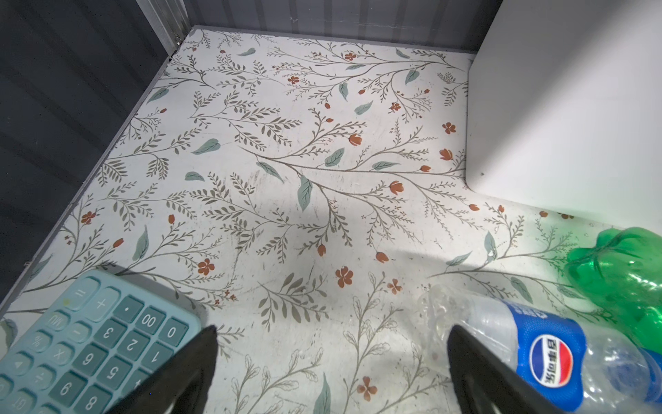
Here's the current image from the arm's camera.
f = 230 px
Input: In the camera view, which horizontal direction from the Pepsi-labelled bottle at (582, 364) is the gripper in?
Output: Left
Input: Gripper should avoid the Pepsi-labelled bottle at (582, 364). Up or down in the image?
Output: Up
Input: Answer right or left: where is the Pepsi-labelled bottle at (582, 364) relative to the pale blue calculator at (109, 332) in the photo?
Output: Right
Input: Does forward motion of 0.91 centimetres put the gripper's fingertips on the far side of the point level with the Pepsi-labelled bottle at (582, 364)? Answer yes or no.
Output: No
